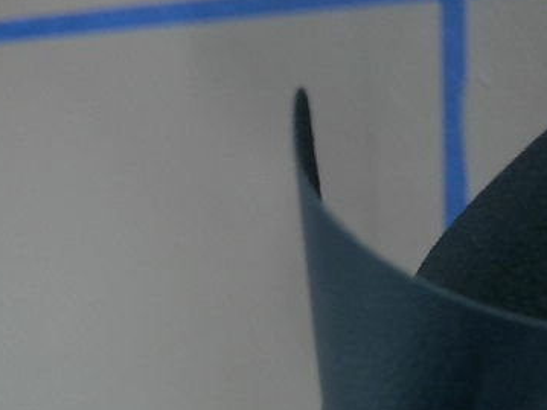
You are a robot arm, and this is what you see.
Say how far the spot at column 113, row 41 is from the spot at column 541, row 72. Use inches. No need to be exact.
Approximately 7 inches
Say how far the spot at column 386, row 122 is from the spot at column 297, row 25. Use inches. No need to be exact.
Approximately 2 inches
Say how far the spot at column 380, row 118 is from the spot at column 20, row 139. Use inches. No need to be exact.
Approximately 7 inches
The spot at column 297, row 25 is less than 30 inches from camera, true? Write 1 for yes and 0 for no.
1
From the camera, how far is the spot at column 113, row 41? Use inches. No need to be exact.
Approximately 13 inches
